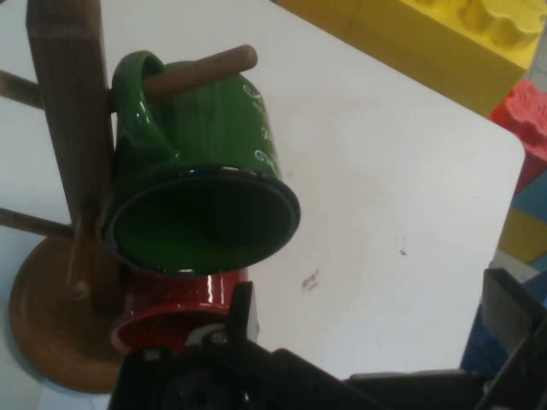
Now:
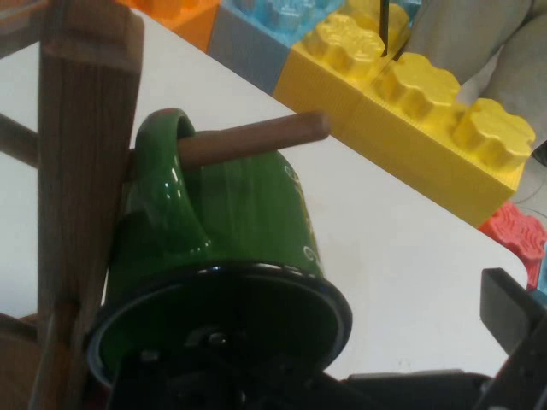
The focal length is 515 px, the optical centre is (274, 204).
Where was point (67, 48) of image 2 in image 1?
[45, 29]
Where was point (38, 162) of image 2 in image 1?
[43, 106]
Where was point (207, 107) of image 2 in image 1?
[206, 19]
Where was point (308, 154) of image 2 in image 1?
[307, 56]
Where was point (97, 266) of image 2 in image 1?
[104, 178]
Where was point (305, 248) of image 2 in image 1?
[256, 151]
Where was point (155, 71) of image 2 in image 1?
out of view
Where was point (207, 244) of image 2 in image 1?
[177, 155]
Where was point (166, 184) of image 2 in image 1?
[137, 114]
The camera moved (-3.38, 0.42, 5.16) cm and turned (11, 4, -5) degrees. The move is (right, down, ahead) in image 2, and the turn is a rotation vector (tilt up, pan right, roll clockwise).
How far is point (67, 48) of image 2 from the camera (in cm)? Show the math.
In image 1: (45, 29)
Lens distortion: small
With the camera's turn undone = (45, 29) rotated by (-11, -4, 5) degrees = (25, 110)
Disparity in y = 110 − 48 = 62 px
Pixels from centre = 110 − 204 = -94 px
Depth = (focal length × move down − pixels from centre × move ahead) / disparity = (515 × 0.42 − (-94) × 5.16) / 62 = (216.3 − (-485.04)) / 62 = 701.34 / 62 = 11.3 cm
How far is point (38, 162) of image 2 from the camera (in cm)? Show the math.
In image 1: (43, 106)
Lens distortion: small
With the camera's turn undone = (43, 106) rotated by (-11, -4, 5) degrees = (9, 183)
Disparity in x = 9 − 38 = -29 px
Pixels from centre = 9 − 274 = -265 px
Depth = (focal length × move right − pixels from centre × move ahead) / disparity = (515 × (-3.38) − (-265) × 5.16) / (-29) = (-1740.7 − (-1367.4)) / (-29) = -373.3 / (-29) = 12.9 cm
